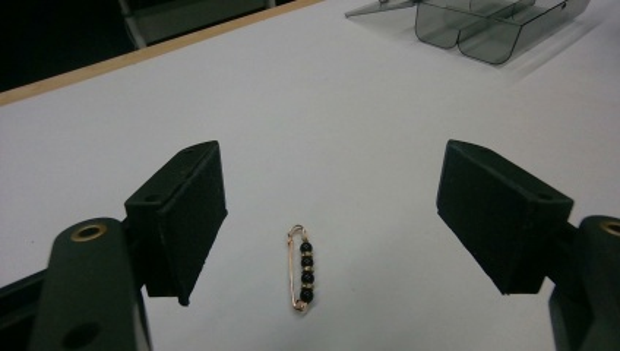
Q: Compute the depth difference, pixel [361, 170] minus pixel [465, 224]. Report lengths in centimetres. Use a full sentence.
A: The depth of pixel [361, 170] exceeds that of pixel [465, 224] by 15.3 cm.
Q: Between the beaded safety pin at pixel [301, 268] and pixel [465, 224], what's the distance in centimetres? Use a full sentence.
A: The 3D distance between the beaded safety pin at pixel [301, 268] and pixel [465, 224] comes to 11.7 cm.
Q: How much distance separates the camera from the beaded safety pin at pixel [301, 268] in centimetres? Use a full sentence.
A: In this image, the depth of the beaded safety pin at pixel [301, 268] is roughly 19.2 cm.
